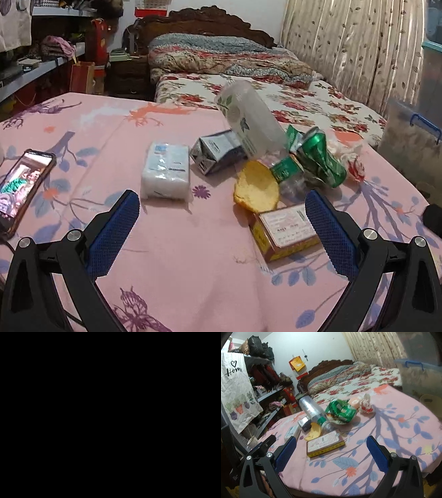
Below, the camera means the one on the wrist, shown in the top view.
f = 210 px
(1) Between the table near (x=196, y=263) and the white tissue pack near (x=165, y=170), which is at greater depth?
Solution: That's the white tissue pack.
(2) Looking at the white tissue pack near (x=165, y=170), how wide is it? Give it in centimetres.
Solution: Approximately 6.2 cm.
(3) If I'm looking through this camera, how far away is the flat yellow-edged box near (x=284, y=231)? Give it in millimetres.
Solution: About 208 mm.
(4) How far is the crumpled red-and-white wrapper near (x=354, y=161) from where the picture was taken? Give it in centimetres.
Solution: Estimated at 34.2 cm.
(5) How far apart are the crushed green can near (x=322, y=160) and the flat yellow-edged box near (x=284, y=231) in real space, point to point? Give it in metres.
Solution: Just about 0.143 m.
